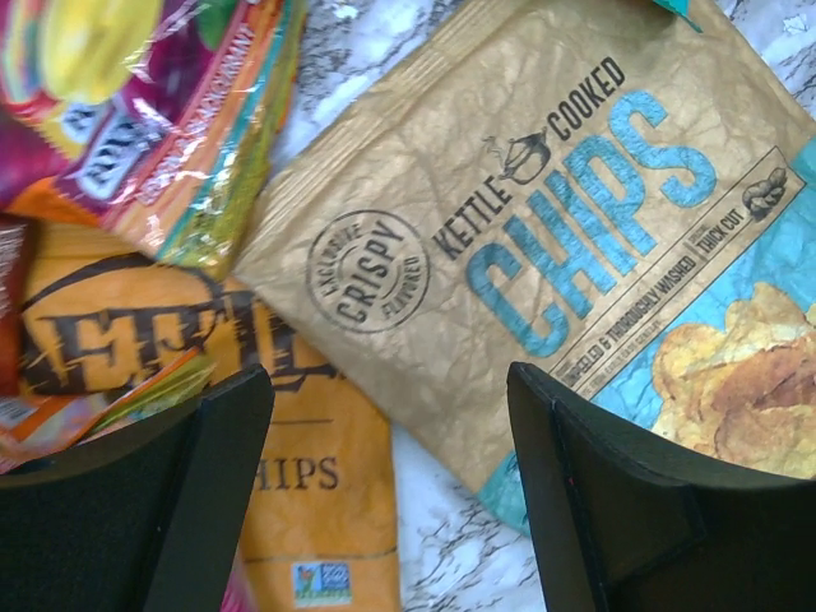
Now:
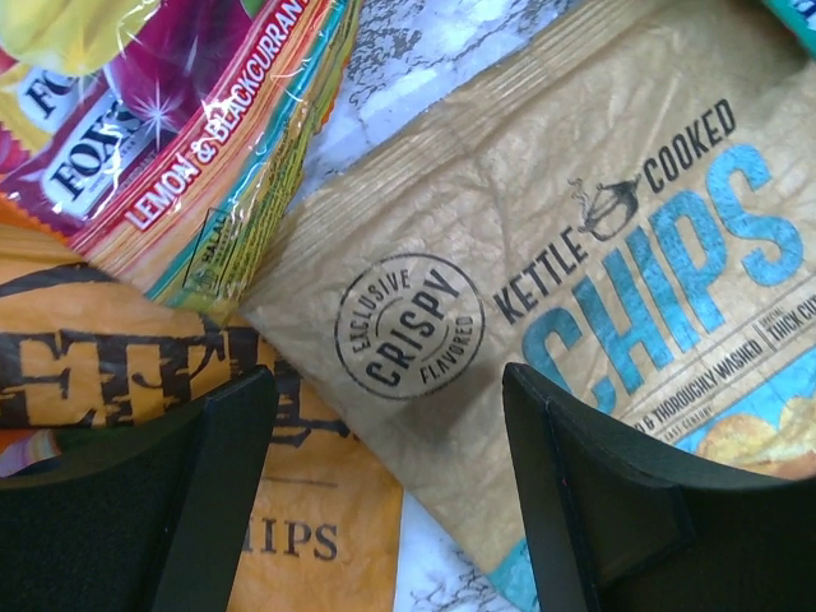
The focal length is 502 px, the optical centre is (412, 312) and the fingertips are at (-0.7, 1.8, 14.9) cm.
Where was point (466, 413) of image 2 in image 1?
[427, 341]
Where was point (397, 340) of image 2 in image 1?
[358, 283]
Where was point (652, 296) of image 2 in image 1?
[581, 228]
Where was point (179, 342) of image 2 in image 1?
[193, 309]
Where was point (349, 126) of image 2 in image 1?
[306, 127]
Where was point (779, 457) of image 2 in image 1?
[733, 358]
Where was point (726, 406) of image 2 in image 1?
[672, 317]
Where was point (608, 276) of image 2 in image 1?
[535, 213]
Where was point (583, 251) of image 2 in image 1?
[507, 195]
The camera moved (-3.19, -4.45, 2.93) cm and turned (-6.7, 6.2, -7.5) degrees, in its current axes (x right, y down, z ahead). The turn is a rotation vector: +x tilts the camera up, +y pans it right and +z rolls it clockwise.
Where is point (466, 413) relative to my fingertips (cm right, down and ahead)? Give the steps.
In image 1: (427, 341)
Lens distortion: small
Corrected for the turn = (427, 341) rotated by (6.7, -6.2, 7.5) degrees = (373, 280)
Shift in y = 280 − 413 = -133 px
Pixels from centre = 280 − 312 = -32 px
Depth = (focal length × move down − pixels from centre × move ahead) ÷ shift = (502 × (-4.45) − (-32) × 2.93) ÷ (-133) = (-2233.9 − (-93.76)) ÷ (-133) = -2140.14 ÷ (-133) = 16.1 cm
Right of the camera = (x − centre x) × depth ÷ focal length = (466 − 412) × 16.1 ÷ 502 = 1.7 cm
Down from the camera = (y − centre y) × depth ÷ focal length = (413 − 312) × 16.1 ÷ 502 = 3.2 cm
From the fingertips = (right, down, depth) − fingertips = (1.7, 3.2, 16.1) − (-0.7, 1.8, 14.9) = (2.4, 1.4, 1.2) cm
Between the fingers? no
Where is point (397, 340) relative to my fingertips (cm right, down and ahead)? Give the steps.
In image 1: (358, 283)
Lens distortion: small
Corrected for the turn = (358, 283) rotated by (6.7, -6.2, 7.5) degrees = (309, 212)
Shift in y = 212 − 340 = -128 px
Pixels from centre = 212 − 312 = -100 px
Depth = (focal length × move down − pixels from centre × move ahead) ÷ shift = (502 × (-4.45) − (-100) × 2.93) ÷ (-128) = (-2233.9 − (-293)) ÷ (-128) = -1940.9 ÷ (-128) = 15.2 cm
Right of the camera = (x − centre x) × depth ÷ focal length = (397 − 412) × 15.2 ÷ 502 = -0.5 cm
Down from the camera = (y − centre y) × depth ÷ focal length = (340 − 312) × 15.2 ÷ 502 = 0.8 cm
From the fingertips = (right, down, depth) − fingertips = (-0.5, 0.8, 15.2) − (-0.7, 1.8, 14.9) = (0.2, -1.0, 0.3) cm
Between the fingers? maybe
